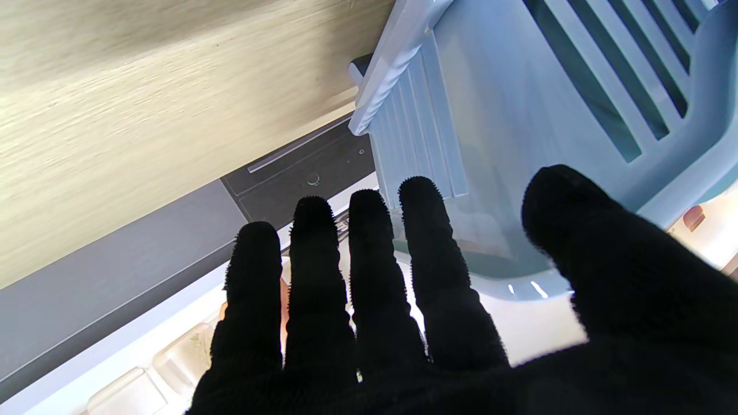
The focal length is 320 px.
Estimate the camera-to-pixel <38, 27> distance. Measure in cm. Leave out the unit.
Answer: 12.6
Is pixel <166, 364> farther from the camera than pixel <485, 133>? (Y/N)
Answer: Y.
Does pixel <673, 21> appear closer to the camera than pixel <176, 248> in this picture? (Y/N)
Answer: Y.
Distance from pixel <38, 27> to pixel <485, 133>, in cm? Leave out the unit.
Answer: 20.1
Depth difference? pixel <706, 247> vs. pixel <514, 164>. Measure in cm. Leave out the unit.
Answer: 50.8
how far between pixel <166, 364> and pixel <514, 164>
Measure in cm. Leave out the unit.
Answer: 53.3
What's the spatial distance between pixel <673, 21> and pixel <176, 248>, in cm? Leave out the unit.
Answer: 57.8
